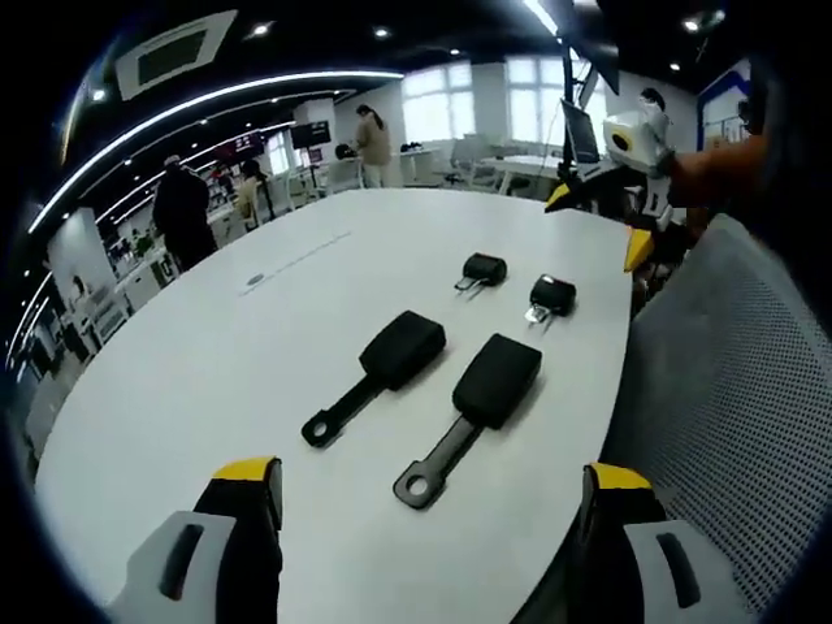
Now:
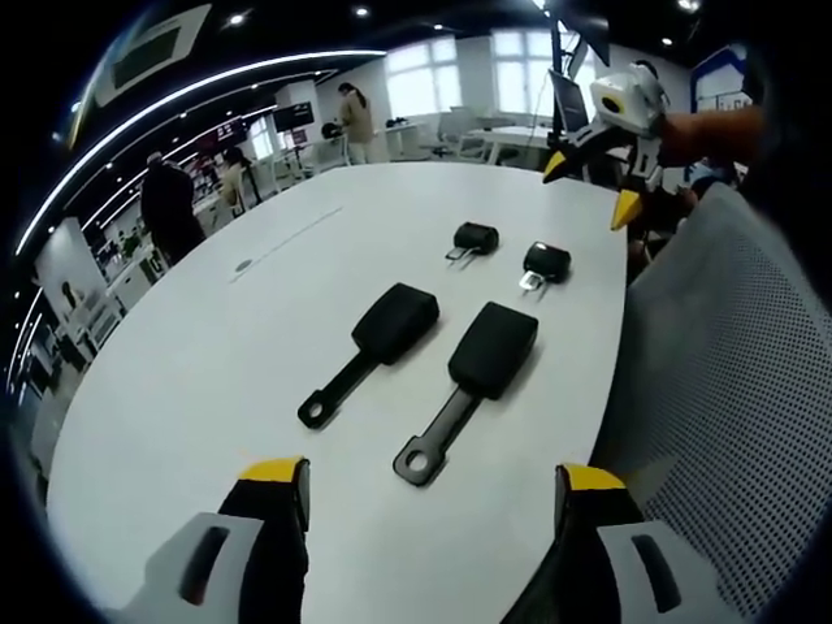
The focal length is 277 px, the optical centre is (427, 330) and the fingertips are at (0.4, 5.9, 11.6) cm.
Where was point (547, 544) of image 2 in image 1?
[543, 569]
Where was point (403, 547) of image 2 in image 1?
[399, 567]
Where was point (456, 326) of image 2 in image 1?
[462, 356]
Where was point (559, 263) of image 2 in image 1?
[565, 296]
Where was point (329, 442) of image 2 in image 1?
[331, 461]
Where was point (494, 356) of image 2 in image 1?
[497, 387]
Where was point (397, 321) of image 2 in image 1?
[404, 348]
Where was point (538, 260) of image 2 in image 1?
[545, 293]
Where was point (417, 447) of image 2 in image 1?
[418, 472]
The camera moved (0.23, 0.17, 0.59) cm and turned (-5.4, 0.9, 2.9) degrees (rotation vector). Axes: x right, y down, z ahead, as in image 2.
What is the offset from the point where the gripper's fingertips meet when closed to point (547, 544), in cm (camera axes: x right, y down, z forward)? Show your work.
In image 1: (543, 569)
Lens distortion: too large to triangulate
Estimated depth ≈ 12.7 cm
Right of the camera ≈ 7.8 cm
Down from the camera ≈ 13.8 cm
From the fingertips = (right, down, depth) - fingertips = (7.8, 13.8, 12.7) - (0.4, 5.9, 11.6) = (7.4, 7.9, 1.1) cm
Between the fingers? no
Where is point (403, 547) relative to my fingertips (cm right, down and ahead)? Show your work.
In image 1: (399, 567)
Lens distortion: too large to triangulate
Estimated depth ≈ 14.0 cm
Right of the camera ≈ -1.6 cm
Down from the camera ≈ 14.2 cm
From the fingertips = (right, down, depth) - fingertips = (-1.6, 14.2, 14.0) - (0.4, 5.9, 11.6) = (-2.0, 8.3, 2.4) cm
Between the fingers? no
